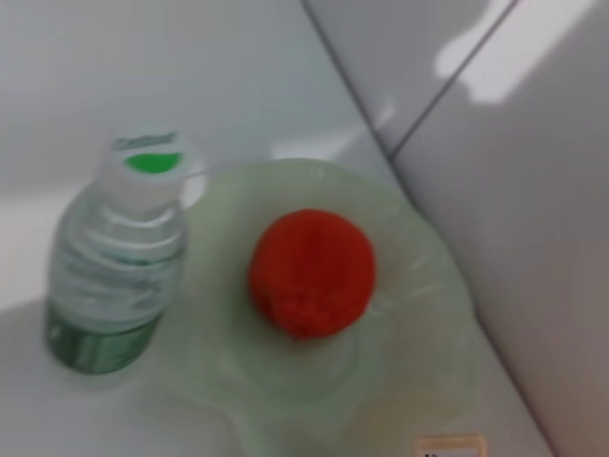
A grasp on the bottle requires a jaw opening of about 5.2 cm.
